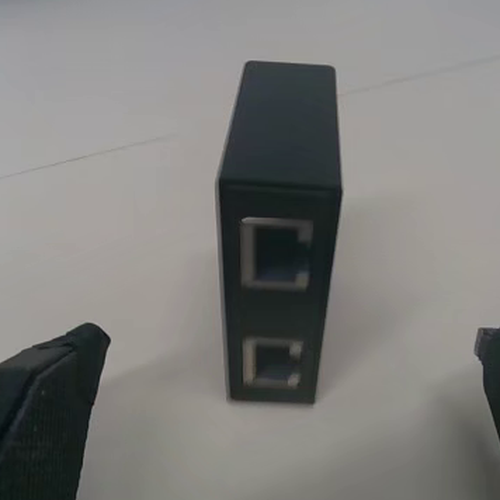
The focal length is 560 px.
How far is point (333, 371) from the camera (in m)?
0.122
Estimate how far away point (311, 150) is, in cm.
9.1
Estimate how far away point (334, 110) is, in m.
0.102
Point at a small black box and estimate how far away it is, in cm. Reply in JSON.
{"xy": [280, 143], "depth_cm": 9.2}
